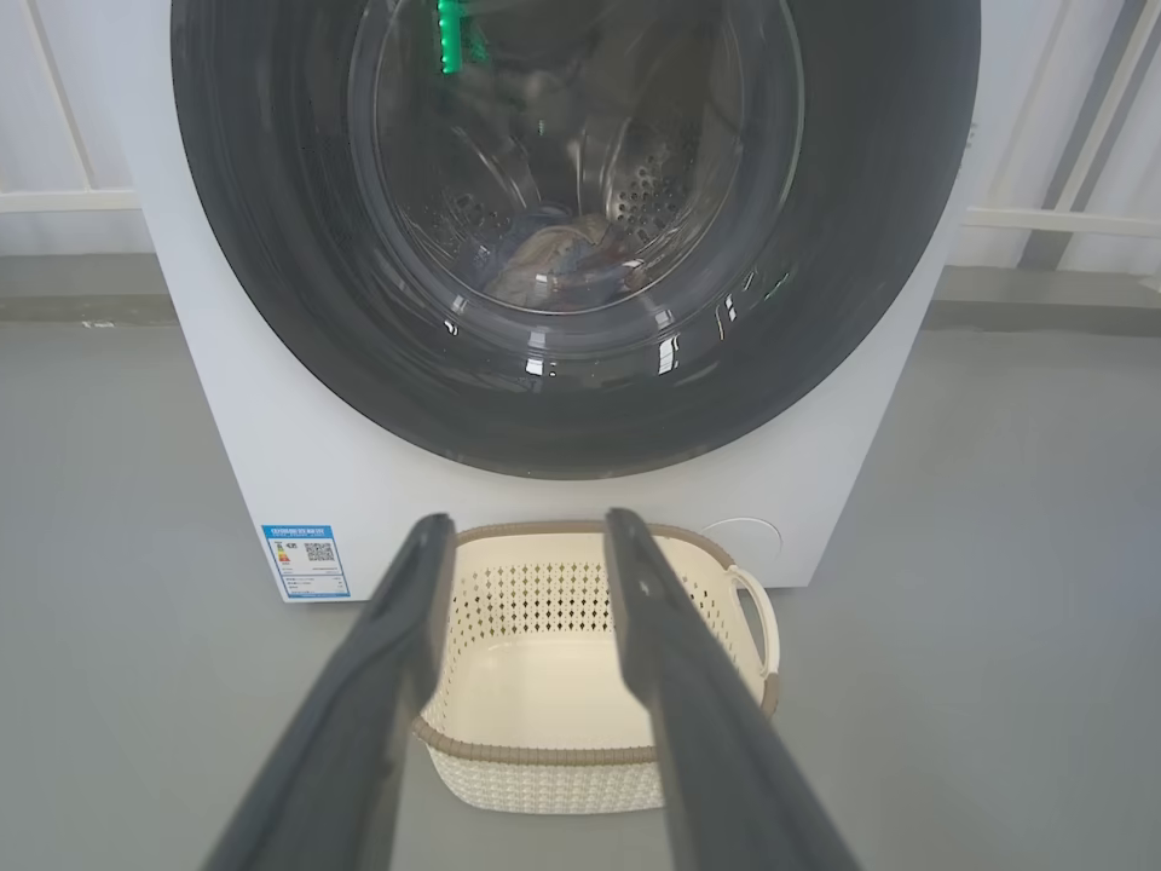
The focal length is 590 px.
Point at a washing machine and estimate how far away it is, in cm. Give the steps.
Position in the image: (554, 225)
Edges: (174, 300), (928, 300)
Size in the image = 928 − 174 = 754 px
True size ≈ 58.0 cm
Distance = focal length × true size ÷ size in the image = 590 × 58.0 ÷ 754 = 45.4 cm
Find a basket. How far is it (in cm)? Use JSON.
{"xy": [532, 730], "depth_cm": 53.4}
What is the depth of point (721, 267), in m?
0.452
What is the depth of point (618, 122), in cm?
41.8
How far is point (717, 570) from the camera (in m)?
0.536
